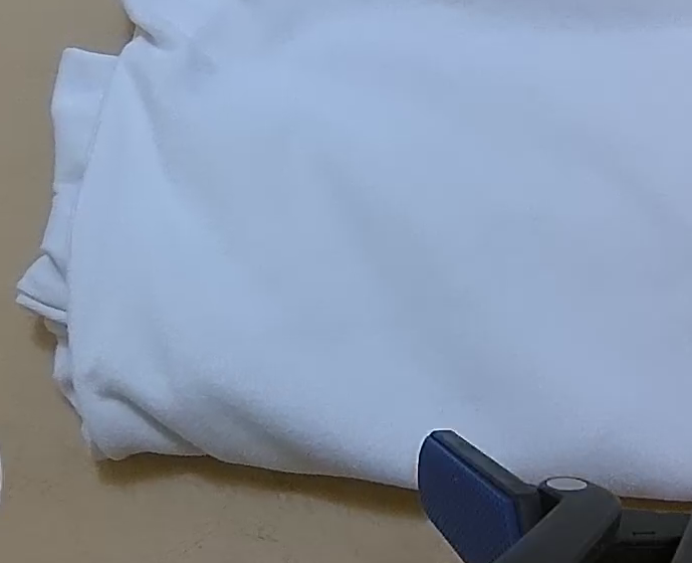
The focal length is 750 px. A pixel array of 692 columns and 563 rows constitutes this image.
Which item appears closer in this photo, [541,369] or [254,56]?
[541,369]

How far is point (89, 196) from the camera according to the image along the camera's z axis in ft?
0.935

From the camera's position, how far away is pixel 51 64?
0.381 metres

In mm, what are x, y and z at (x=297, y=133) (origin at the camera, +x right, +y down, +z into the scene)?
(-19, -62, 313)

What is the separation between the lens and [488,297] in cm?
27.6

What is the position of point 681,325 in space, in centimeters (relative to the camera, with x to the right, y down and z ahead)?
(12.7, 1.6, 26.3)

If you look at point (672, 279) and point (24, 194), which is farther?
point (24, 194)

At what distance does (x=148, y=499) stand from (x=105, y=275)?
0.086 m

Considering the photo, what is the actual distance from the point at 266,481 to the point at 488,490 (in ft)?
0.523

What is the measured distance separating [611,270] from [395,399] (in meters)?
0.097

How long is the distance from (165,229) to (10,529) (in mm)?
135

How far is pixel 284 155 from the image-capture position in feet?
1.007

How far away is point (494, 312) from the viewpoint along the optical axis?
273 millimetres

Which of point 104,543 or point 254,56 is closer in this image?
point 104,543

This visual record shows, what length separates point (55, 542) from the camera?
26.2 centimetres

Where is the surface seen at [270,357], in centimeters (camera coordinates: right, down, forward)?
(-2.6, 2.6, 25.6)

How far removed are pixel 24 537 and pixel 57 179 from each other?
16.0 centimetres

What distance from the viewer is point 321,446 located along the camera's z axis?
0.803 feet

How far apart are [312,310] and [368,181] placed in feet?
0.204

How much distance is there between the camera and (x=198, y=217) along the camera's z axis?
0.943ft

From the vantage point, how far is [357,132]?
0.312 metres
